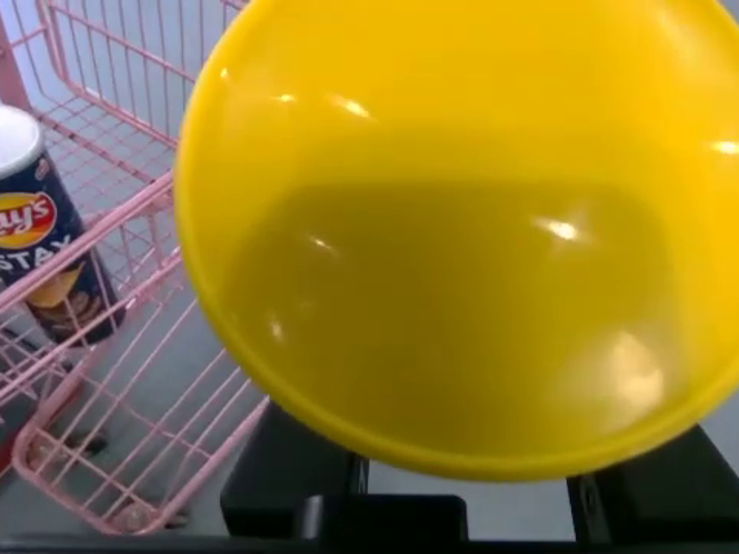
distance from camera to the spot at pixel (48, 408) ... 0.88 m
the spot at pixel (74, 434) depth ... 0.89 m
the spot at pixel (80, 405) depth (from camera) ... 0.91 m
